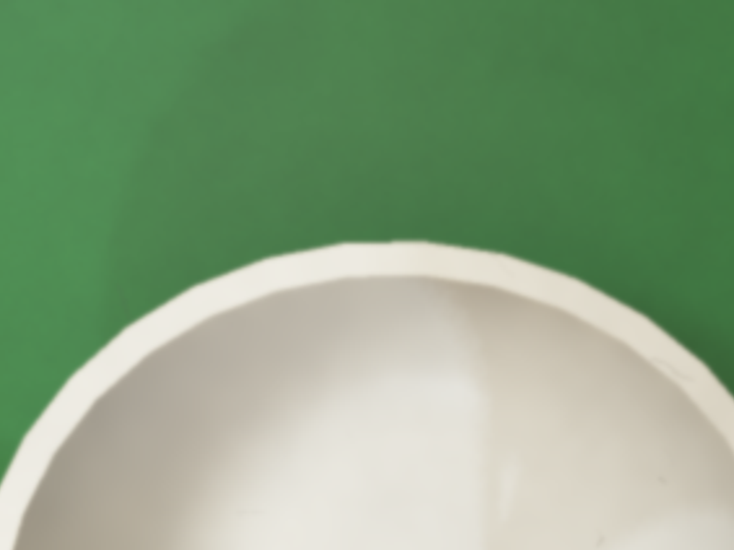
1. Are the camera and the bowl seen at <390, 520> separated by more than 0.2 m?
no
2. Is the point at <55, 333> less than 0.3 m away from where the picture was taken?
yes
3. What is the Euclidean distance between the point at <686, 3> and the bowl seen at <390, 520>? Roughly is fine. Tell me briefly.
Roughly 0.07 m.
